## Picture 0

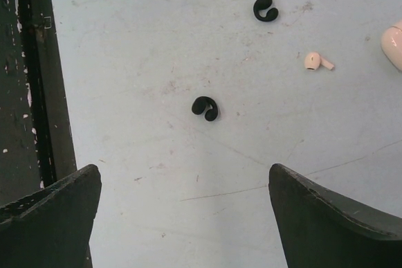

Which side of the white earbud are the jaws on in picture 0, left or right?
Left.
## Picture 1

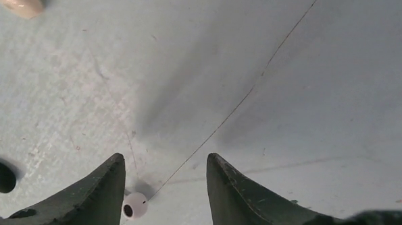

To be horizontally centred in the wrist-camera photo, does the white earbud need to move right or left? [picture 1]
Right.
